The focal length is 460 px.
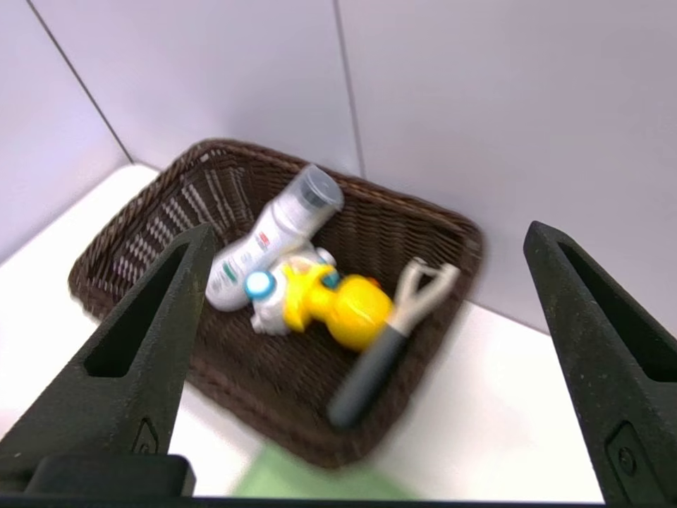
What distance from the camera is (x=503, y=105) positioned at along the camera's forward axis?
253 mm

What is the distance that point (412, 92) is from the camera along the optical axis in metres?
0.281

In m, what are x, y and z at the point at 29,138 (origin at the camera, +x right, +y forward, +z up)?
(-0.361, 0.522, 0.135)

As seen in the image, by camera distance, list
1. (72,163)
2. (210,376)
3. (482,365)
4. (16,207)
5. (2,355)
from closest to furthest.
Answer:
(210,376) < (482,365) < (2,355) < (16,207) < (72,163)

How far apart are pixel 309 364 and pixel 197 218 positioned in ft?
0.613

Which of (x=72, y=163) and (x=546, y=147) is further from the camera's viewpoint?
(x=72, y=163)

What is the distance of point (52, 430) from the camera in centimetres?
6.5

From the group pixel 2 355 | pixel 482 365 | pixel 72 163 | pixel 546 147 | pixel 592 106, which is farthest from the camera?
pixel 72 163

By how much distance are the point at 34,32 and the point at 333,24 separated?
1.310 ft

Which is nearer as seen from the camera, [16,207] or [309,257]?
[309,257]

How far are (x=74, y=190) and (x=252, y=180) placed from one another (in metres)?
0.313

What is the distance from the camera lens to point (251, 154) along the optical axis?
407 millimetres

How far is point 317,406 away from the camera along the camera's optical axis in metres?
0.358

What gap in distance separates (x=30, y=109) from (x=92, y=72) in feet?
0.265

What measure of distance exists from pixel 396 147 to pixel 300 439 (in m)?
0.200

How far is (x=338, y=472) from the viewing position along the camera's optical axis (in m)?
0.243

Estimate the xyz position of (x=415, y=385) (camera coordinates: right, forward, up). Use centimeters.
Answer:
(4.3, 26.1, -7.5)

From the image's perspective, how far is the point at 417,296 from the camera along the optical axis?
33.7cm

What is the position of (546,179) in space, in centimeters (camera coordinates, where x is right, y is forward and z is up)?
(12.2, 27.0, 4.4)

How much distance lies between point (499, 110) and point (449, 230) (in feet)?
0.302

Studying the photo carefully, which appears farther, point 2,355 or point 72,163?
point 72,163

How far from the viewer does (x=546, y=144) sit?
9.98 inches

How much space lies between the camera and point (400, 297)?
348mm
